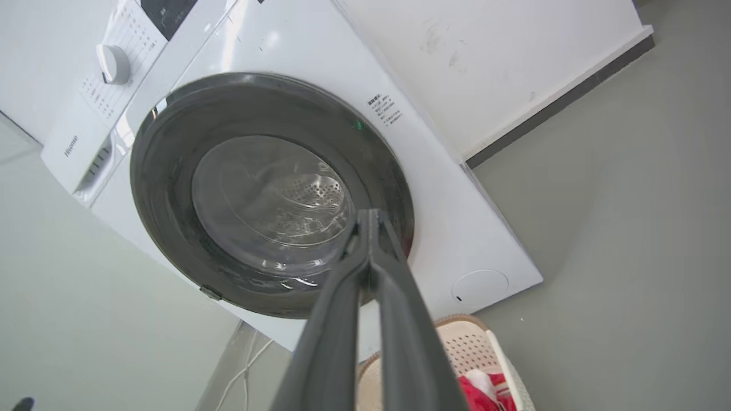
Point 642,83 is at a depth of 30.7 inches.
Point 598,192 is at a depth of 25.7 inches.
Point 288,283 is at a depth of 23.7 inches.
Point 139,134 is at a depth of 16.7 inches.
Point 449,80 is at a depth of 36.5 inches.
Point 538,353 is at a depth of 20.3 inches.
